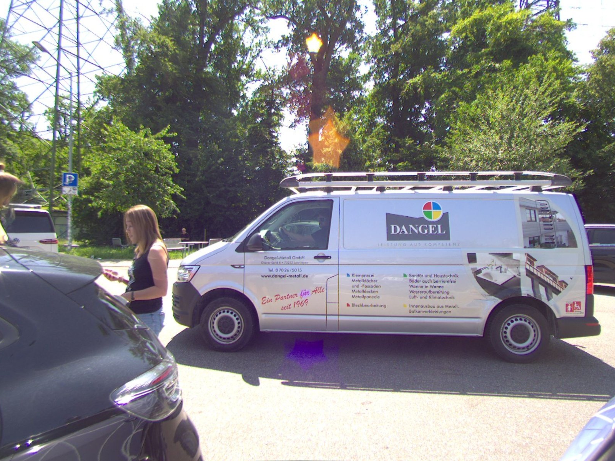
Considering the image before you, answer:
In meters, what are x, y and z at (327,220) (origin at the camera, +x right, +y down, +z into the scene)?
(0.25, -0.12, 4.82)

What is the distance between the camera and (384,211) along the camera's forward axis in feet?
14.9

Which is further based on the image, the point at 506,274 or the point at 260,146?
the point at 260,146

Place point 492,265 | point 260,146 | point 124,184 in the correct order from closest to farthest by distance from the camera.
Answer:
point 492,265
point 124,184
point 260,146

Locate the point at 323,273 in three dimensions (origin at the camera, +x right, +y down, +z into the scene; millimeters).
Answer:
(183, 484, 4473)

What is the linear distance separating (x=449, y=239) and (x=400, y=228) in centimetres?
56

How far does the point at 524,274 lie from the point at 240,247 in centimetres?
325

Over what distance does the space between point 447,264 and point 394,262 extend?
1.94ft

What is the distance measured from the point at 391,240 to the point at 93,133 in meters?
29.2

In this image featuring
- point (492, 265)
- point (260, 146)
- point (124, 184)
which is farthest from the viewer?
point (260, 146)

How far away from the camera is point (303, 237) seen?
4.81 meters

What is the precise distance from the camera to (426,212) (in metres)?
4.50

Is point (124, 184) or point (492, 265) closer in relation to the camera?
point (492, 265)

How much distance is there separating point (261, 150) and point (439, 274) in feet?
82.4

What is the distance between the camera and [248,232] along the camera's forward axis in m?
4.61

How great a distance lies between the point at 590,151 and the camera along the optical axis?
20.2 m

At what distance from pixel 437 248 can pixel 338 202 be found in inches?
48.4

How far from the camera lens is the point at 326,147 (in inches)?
741

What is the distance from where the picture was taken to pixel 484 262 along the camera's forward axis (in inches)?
172

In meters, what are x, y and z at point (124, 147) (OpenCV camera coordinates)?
(-8.90, -3.89, 18.33)

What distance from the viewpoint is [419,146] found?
26.1 metres

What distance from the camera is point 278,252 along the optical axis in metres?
4.53

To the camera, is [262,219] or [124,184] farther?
[124,184]
